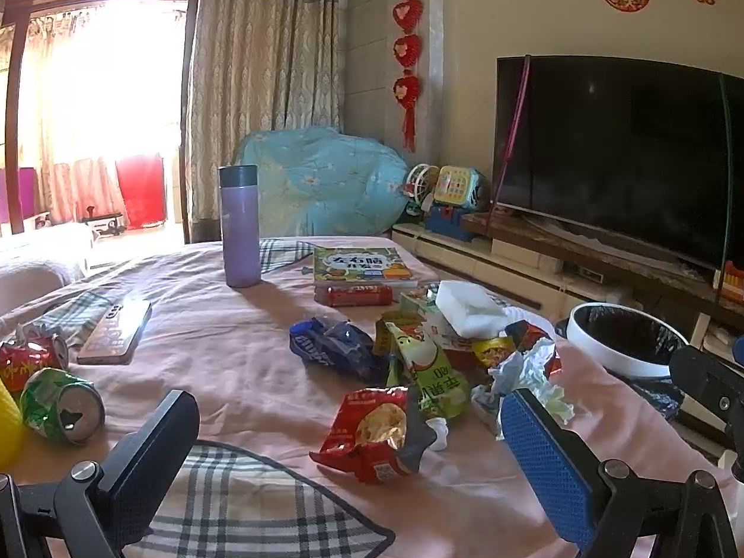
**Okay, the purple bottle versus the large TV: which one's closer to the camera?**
purple bottle

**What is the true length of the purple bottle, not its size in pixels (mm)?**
193

